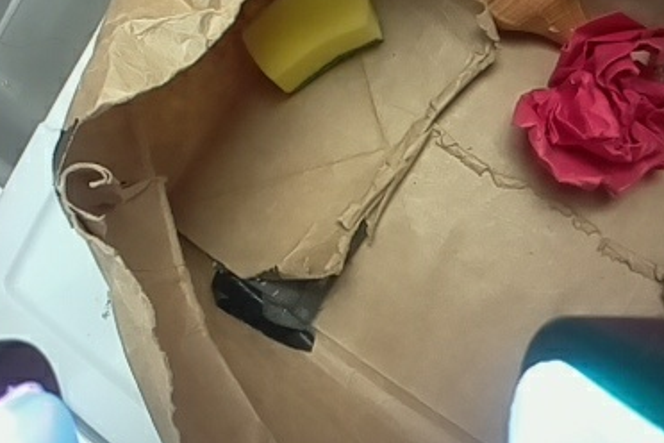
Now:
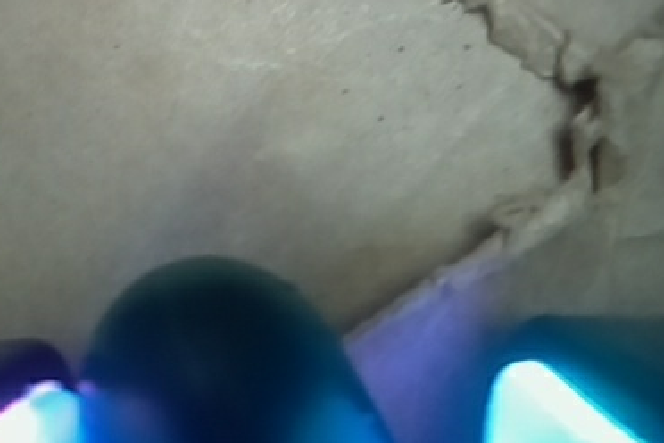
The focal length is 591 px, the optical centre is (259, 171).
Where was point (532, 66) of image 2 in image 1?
[647, 276]
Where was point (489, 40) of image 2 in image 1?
[630, 270]
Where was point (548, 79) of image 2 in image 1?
[653, 279]
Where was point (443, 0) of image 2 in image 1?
[612, 260]
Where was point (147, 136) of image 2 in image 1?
[524, 319]
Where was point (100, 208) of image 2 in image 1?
[513, 345]
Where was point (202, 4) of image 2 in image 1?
[533, 275]
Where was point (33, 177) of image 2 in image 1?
[488, 339]
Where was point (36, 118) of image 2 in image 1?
[486, 319]
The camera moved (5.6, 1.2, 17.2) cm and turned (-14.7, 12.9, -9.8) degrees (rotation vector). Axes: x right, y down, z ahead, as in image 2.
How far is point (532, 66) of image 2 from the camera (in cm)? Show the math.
Match in image 1: (647, 276)
Lens distortion: too large to triangulate
Estimated depth ≈ 6.9 cm
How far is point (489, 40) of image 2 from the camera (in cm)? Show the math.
Match in image 1: (630, 270)
Lens distortion: too large to triangulate
Estimated depth ≈ 6.9 cm
